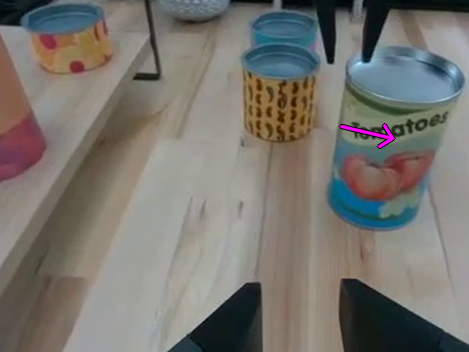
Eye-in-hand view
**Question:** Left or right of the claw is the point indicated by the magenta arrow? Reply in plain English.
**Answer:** Pretty sure it's right.

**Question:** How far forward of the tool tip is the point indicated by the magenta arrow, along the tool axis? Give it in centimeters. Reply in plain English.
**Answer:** 15.0 cm more.

